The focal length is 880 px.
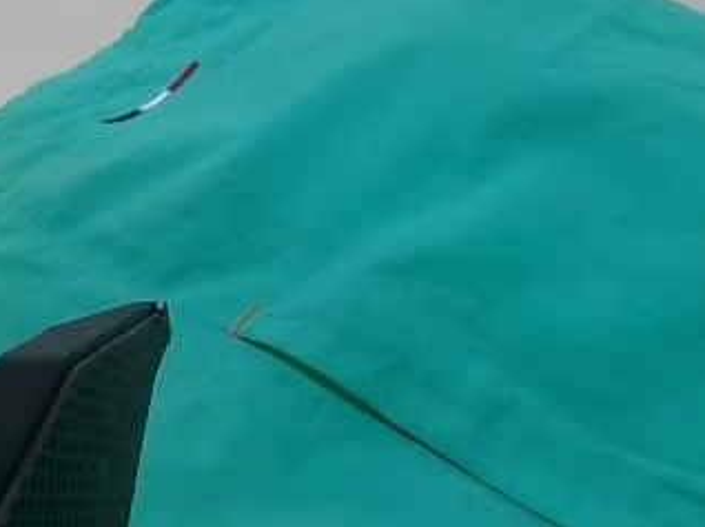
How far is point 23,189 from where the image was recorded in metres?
0.24

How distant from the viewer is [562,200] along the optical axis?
0.654ft

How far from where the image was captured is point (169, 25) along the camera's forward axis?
32.2 cm

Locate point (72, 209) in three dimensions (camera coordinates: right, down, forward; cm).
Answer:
(-7.5, -1.5, 23.3)

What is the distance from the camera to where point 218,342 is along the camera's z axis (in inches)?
7.64

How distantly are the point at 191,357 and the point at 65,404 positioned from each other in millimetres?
118

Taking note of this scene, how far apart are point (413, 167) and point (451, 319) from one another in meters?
0.04

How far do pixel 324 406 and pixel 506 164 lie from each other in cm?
7.3

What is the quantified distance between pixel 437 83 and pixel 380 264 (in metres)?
0.05

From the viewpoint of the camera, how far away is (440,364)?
18.6 centimetres

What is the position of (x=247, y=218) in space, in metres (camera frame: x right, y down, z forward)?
(-0.026, -0.012, 0.221)

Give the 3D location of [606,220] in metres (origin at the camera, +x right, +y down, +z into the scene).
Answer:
(0.057, -0.010, 0.195)

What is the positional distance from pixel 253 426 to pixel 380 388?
1.07 inches

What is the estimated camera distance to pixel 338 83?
0.778 feet

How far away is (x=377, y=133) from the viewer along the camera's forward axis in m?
0.22

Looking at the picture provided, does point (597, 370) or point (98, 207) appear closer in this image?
point (597, 370)

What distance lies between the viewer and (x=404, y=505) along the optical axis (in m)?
0.16

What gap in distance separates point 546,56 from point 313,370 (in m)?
0.10

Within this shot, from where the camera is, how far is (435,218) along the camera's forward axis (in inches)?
8.09
